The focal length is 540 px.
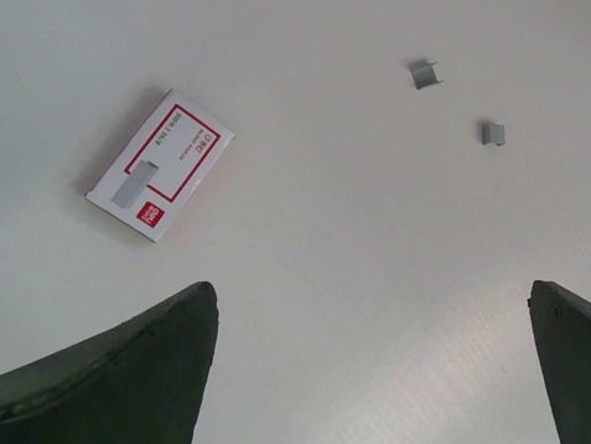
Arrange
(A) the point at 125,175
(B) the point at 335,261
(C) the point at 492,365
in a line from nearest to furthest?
(A) the point at 125,175 → (B) the point at 335,261 → (C) the point at 492,365

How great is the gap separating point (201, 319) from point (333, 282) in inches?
6.84

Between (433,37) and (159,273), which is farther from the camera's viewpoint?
(433,37)

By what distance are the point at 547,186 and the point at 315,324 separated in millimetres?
190

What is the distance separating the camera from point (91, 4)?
28.8cm

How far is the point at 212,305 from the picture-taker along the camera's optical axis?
0.151 metres

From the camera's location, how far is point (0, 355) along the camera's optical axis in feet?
0.865

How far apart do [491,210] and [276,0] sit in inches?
7.26

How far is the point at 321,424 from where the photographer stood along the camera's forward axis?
0.298m

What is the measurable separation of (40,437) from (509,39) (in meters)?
0.367

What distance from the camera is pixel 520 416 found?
1.087 feet

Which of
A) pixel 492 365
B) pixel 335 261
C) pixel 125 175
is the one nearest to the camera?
pixel 125 175

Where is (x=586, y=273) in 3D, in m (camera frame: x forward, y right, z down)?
(0.355, 0.208, 0.037)

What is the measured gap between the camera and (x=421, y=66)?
33.4 centimetres

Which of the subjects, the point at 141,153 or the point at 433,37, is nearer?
the point at 141,153

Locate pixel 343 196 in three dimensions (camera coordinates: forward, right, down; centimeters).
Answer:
(31.3, 2.9, -1.5)

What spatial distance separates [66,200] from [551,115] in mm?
309

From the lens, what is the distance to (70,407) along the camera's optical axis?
0.084 m

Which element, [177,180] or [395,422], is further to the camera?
[395,422]

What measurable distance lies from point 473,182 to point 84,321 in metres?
0.237

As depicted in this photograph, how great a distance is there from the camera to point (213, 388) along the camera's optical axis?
28.5 cm

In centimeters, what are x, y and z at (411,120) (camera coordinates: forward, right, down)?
(32.9, 7.4, -6.3)

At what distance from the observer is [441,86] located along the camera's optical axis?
0.337 m
